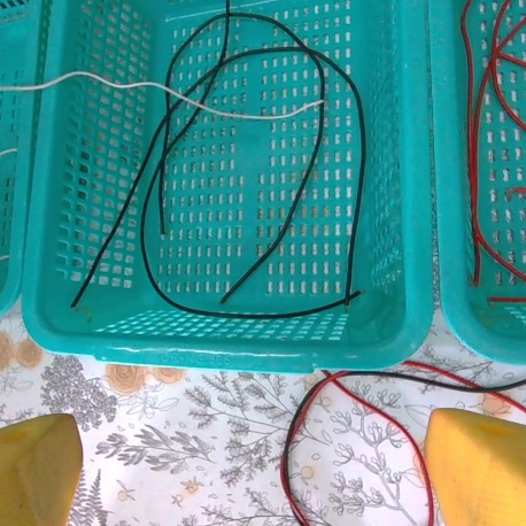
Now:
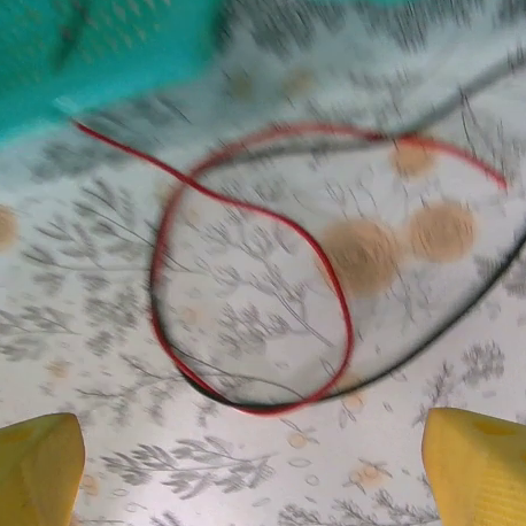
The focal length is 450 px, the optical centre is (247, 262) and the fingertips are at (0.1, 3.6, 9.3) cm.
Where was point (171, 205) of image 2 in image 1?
[313, 389]
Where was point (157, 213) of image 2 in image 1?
[302, 393]
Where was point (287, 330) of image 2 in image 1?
[382, 502]
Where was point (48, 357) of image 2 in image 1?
[184, 475]
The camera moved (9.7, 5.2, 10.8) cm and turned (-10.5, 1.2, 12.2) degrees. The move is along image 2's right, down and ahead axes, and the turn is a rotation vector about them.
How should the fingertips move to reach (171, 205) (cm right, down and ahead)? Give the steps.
Same point in image 1: (313, 389)
Lens distortion: small
With the camera's turn undone = (313, 389) rotated by (10.5, -1.2, -12.2) degrees = (317, 289)
Parallax in x = 317 - 171 = 146 px
Pixels from centre = 317 - 247 = 70 px
Depth = (focal length × move right - pixels from centre × move ahead) / parallax = (450 × 9.7 - 70 × 10.8) / 146 = (4365 - 756) / 146 = 3609 / 146 = 24.7 cm
Right of the camera = (x - centre x) × depth / focal length = (171 - 247) × 24.7 / 450 = -4.2 cm
Down from the camera = (y - centre y) × depth / focal length = (205 - 262) × 24.7 / 450 = -3.1 cm
From the fingertips = (right, down, depth) - fingertips = (-4.2, -3.1, 24.7) - (0.1, 3.6, 9.3) = (-4.3, -6.7, 15.4) cm
Between the fingers? no
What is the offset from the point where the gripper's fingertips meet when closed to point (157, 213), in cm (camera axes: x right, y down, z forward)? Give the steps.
Same point in image 1: (302, 393)
Lens distortion: small
With the camera's turn undone = (302, 393) rotated by (10.5, -1.2, -12.2) degrees = (308, 295)
Parallax in x = 308 - 157 = 151 px
Pixels from centre = 308 - 247 = 61 px
Depth = (focal length × move right - pixels from centre × move ahead) / parallax = (450 × 9.7 - 61 × 10.8) / 151 = (4365 - 658.8) / 151 = 3706.2 / 151 = 24.5 cm
Right of the camera = (x - centre x) × depth / focal length = (157 - 247) × 24.5 / 450 = -4.9 cm
Down from the camera = (y - centre y) × depth / focal length = (213 - 262) × 24.5 / 450 = -2.7 cm
From the fingertips = (right, down, depth) - fingertips = (-4.9, -2.7, 24.5) - (0.1, 3.6, 9.3) = (-5.0, -6.3, 15.2) cm
Between the fingers? no
